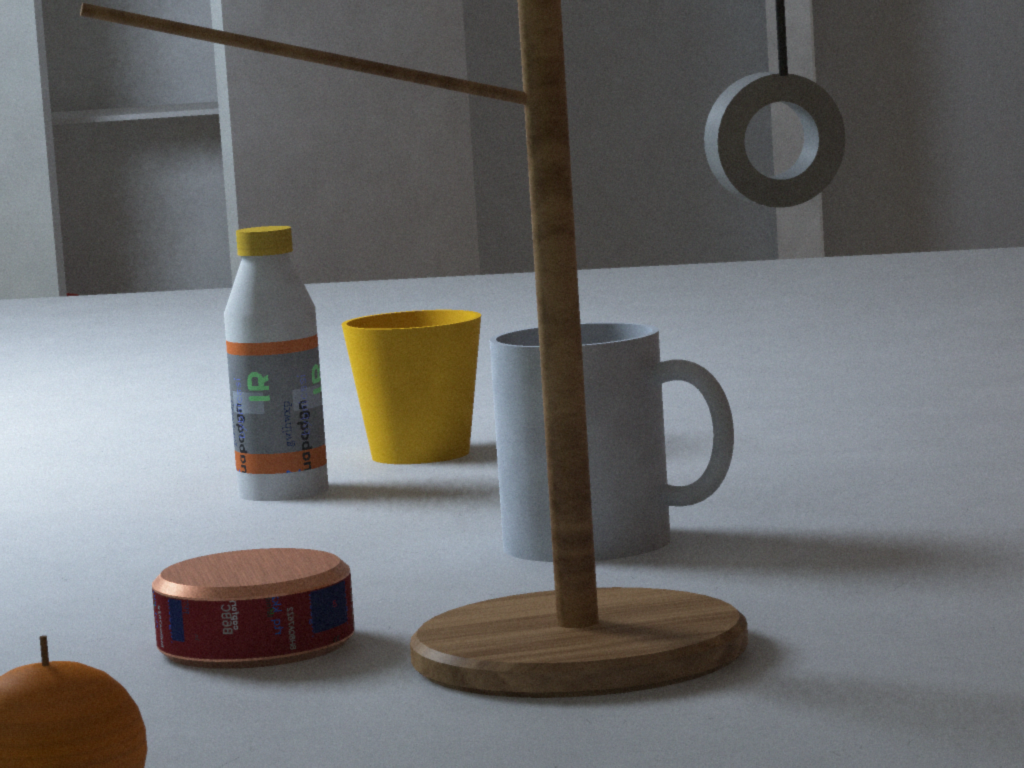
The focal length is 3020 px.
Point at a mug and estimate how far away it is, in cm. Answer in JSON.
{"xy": [612, 436], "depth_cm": 142.5}
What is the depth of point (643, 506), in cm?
143.8
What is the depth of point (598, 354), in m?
1.418
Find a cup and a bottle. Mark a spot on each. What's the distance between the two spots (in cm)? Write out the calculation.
Cup: pixel (415, 382), depth ≈ 171.2 cm
Bottle: pixel (274, 373), depth ≈ 162.9 cm
Difference across the image ≈ 7.3 cm
Depth difference = 171.2 - 162.9 = 8.3 cm
Straight-line distance = √(difference across the image² + depth difference²) = √(7.3² + 8.3²) = 11.1 cm
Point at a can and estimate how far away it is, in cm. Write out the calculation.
Location: (253, 608)
Opposite edges: (154, 616), (352, 600)
Span in the image = √((352 - 154)² + (616 - 600)²) = 199 px
Real span ≈ 8.4 cm
Depth = focal length × real span / span in the image = 3020 × 8.4 / 199 = 127.5 cm
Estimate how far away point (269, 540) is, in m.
1.531
